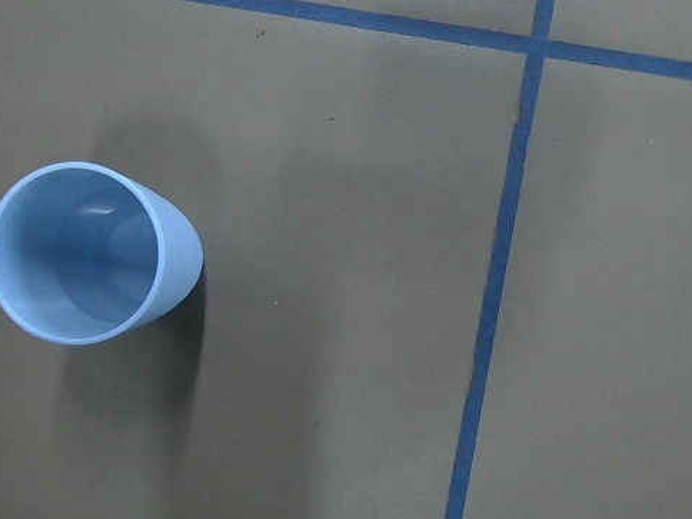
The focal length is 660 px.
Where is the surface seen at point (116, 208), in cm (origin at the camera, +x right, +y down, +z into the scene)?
(-12.6, -2.8, 36.6)

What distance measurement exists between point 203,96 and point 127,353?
157mm

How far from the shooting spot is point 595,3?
1.230 feet

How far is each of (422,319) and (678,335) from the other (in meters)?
0.14

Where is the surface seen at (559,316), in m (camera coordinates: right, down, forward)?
(0.122, 0.033, 0.374)

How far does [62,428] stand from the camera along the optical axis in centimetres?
39.1

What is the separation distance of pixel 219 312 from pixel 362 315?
0.08 meters

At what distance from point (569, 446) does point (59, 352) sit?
0.985 feet

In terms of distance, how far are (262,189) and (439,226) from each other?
10.5 cm

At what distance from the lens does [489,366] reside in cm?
37.7

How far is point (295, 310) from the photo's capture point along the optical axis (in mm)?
383

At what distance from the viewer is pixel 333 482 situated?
15.00 inches

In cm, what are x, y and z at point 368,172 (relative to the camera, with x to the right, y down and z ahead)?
(1.3, -5.0, 38.2)

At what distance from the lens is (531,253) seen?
1.233 ft

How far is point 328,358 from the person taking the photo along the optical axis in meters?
0.38

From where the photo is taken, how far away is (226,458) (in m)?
0.39

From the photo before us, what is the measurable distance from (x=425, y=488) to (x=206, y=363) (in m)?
0.14

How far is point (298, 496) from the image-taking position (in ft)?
1.25
